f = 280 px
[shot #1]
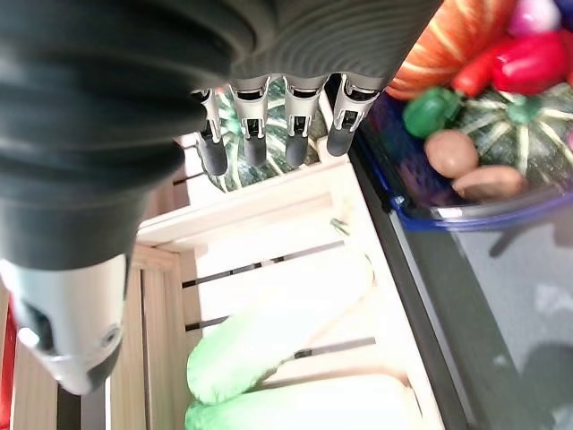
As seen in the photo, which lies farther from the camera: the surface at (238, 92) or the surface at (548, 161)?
surface at (548, 161)
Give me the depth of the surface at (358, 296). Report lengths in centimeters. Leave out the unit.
47.3
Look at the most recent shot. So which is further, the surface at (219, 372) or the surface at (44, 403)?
surface at (219, 372)
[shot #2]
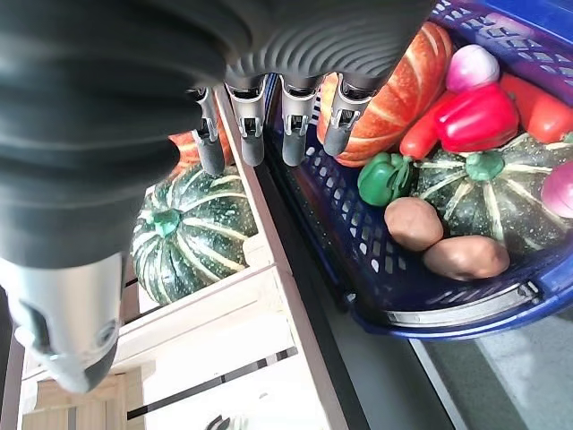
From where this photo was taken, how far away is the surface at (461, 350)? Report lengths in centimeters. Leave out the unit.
60.0
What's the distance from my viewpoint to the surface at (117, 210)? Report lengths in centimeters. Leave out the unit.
6.8
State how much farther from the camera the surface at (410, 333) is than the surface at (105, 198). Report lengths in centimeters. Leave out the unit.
19.5
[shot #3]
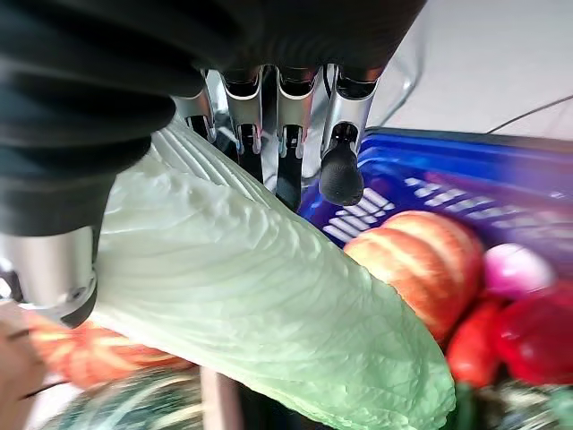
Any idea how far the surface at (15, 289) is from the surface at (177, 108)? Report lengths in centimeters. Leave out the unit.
8.5
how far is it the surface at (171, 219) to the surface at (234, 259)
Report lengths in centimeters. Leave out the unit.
2.6
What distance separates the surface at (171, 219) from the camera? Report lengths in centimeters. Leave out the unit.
9.5
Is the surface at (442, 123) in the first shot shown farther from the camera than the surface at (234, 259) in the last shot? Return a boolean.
true
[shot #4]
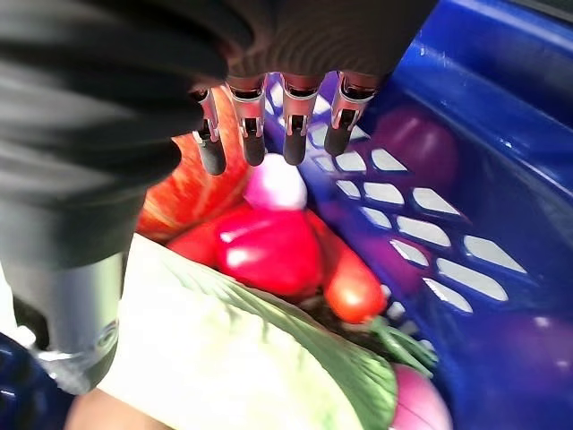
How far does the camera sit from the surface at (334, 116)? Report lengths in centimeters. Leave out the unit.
13.9
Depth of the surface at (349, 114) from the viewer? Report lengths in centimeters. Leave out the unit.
13.3
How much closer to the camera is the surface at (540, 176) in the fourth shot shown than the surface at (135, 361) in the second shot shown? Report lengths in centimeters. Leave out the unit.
37.2
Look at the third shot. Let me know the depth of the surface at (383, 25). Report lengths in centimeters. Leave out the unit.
6.6
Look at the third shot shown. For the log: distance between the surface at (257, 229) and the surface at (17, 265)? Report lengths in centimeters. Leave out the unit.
6.7
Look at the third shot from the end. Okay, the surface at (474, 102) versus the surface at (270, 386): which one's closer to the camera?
surface at (474, 102)
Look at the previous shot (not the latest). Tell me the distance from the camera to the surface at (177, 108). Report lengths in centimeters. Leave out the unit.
12.0
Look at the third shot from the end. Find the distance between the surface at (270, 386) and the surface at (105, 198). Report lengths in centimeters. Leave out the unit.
43.9
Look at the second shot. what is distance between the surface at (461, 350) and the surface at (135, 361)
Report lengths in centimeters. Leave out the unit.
63.5
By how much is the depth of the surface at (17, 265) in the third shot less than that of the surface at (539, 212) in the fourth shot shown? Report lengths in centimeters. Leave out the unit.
4.9
